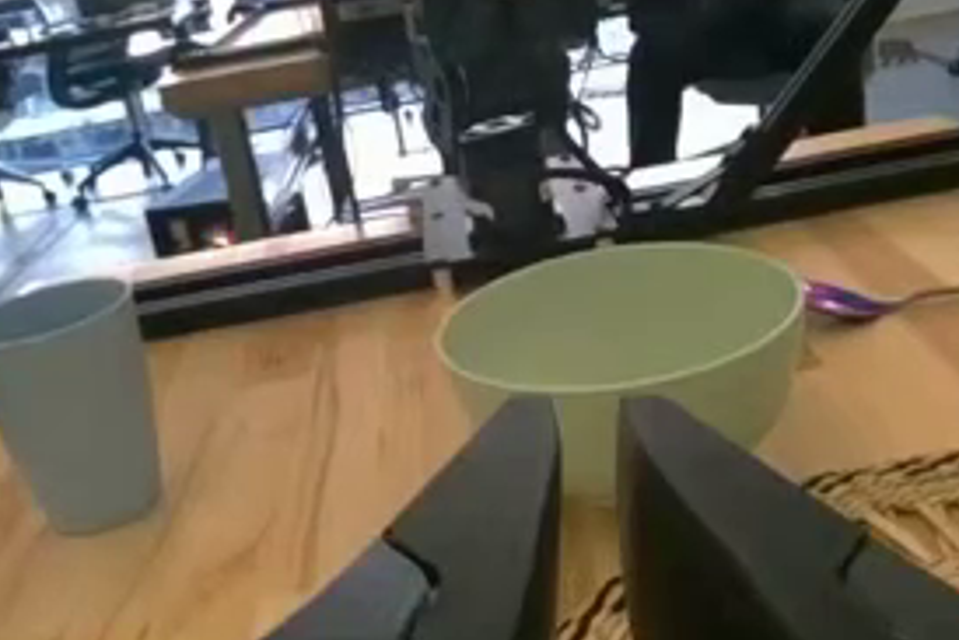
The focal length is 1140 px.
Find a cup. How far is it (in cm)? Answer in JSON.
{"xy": [54, 347], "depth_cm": 49.4}
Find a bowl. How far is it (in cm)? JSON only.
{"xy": [670, 320], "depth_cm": 53.3}
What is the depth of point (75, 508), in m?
0.527
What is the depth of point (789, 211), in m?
0.773
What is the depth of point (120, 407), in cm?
52.2
